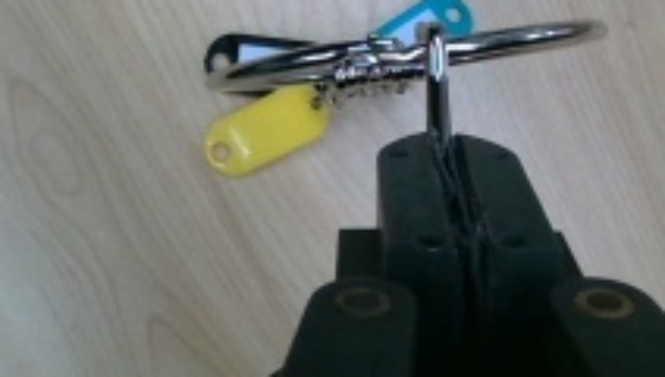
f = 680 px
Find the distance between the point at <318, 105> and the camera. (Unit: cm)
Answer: 24.4 cm
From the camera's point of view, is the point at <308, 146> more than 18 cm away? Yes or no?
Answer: Yes
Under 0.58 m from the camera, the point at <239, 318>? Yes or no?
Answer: Yes
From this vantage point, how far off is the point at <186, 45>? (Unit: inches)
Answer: 9.7 in
